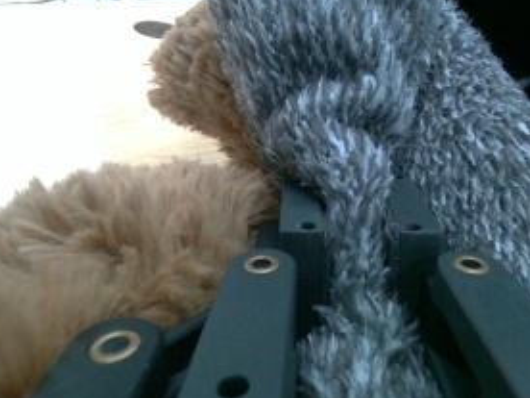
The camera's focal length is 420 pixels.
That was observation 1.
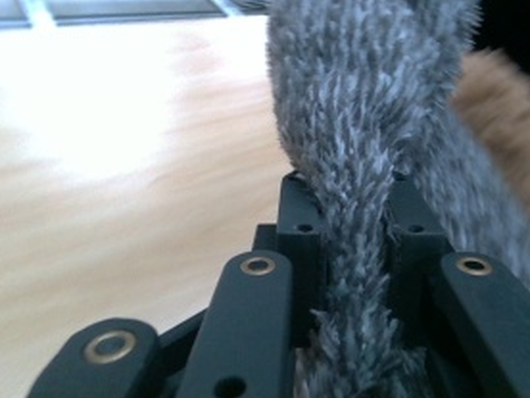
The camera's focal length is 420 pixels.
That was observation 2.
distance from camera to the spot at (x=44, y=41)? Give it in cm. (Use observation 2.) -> Approximately 38.7cm.
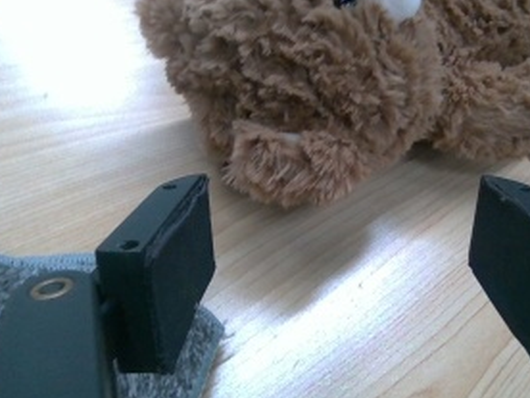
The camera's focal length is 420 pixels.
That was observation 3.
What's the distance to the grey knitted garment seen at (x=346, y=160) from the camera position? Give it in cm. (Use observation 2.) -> 9.4cm or so.
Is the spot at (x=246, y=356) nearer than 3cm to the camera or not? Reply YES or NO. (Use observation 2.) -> NO.
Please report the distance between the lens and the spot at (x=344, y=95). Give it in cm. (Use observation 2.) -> I'd say 9.8cm.
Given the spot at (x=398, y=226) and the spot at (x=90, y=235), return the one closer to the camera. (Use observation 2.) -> The spot at (x=398, y=226) is nearer.
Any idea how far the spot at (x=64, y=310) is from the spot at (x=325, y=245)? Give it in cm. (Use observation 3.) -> My estimate is 15.2cm.
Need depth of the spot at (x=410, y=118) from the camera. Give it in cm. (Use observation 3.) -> I'd estimate 18.2cm.
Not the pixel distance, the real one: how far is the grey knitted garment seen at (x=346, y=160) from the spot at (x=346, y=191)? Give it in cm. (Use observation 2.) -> I'd say 0.7cm.
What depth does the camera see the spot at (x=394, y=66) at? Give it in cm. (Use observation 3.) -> Roughly 17.5cm.
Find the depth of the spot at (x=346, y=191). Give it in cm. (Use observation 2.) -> About 9.2cm from the camera.
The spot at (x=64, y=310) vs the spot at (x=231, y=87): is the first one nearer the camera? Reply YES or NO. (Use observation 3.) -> YES.
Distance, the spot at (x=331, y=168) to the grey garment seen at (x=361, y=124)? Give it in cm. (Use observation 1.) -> The distance is about 1.4cm.
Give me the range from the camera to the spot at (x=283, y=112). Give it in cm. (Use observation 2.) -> About 10.5cm.
